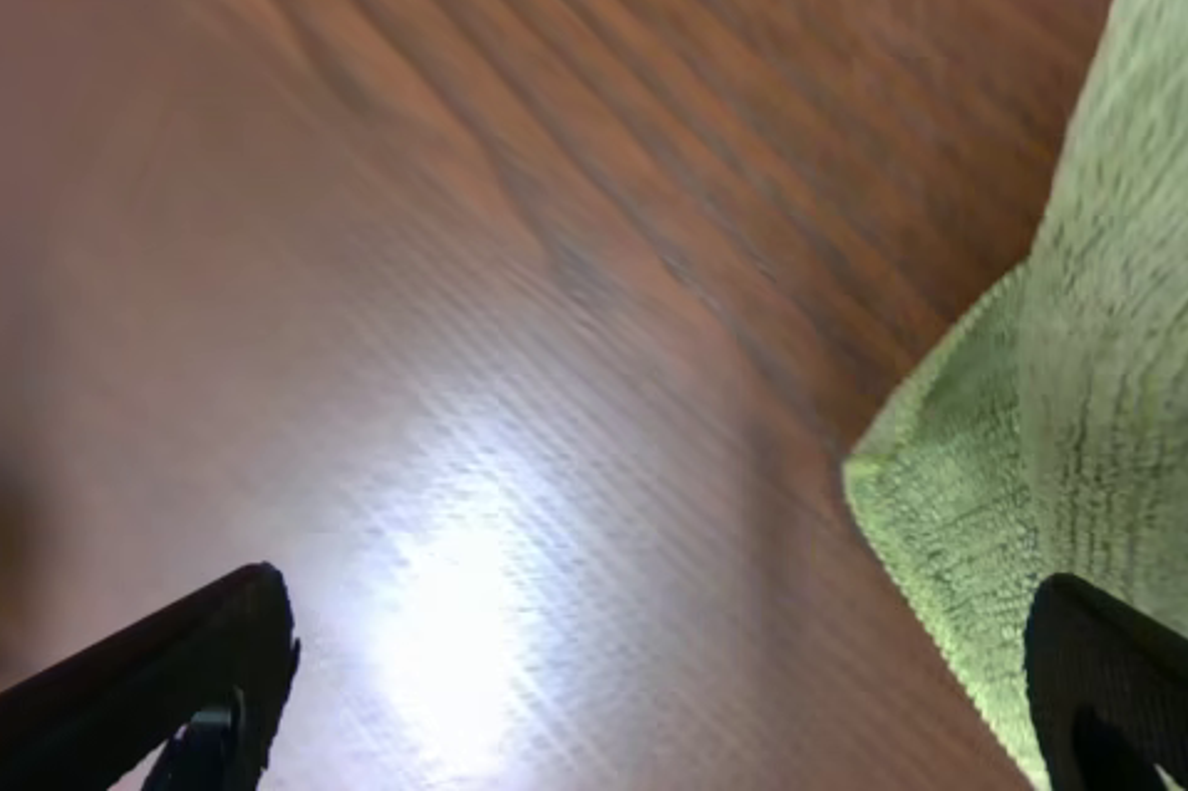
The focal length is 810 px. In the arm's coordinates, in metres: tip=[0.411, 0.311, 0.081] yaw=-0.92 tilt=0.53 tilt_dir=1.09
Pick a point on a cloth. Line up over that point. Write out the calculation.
Cloth: pixel (1161, 432)
Going straight down, the gripper lands at: (745, 518)
Error right in the picture ~ 0.081 m
Error up in the picture ~ 0.021 m
Picture right, in the arm's axes = (cos(yaw), sin(yaw)) = (cos(-0.92), sin(-0.92)) = (0.606, -0.796)
Picture up, in the arm's axes = (-sin(yaw), cos(yaw)) = (0.796, 0.606)
Move = error right * picture right + error up * picture up = 0.081 * (0.606, -0.796) + 0.021 * (0.796, 0.606) = (0.066, -0.052) m
Target = tip + move = (0.411, 0.311) + (0.066, -0.052) = (0.477, 0.259) m
Distance to move = sqrt(0.066**2 + (-0.052)**2) = 0.084 m
Already lined up (within 0.02 m)? 0.084 >= 0.02, so no
